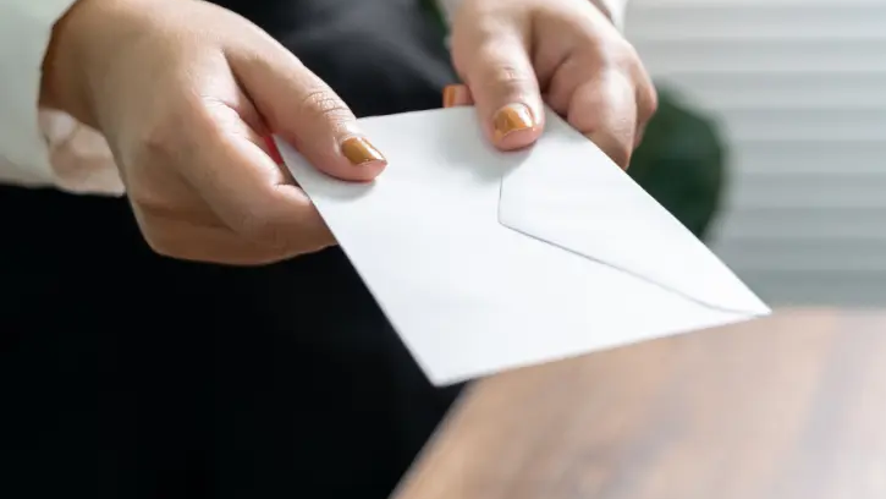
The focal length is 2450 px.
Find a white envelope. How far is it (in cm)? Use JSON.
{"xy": [516, 247], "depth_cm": 78.6}
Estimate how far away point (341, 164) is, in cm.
81.7
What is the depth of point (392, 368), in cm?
109.4
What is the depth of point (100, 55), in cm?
86.5
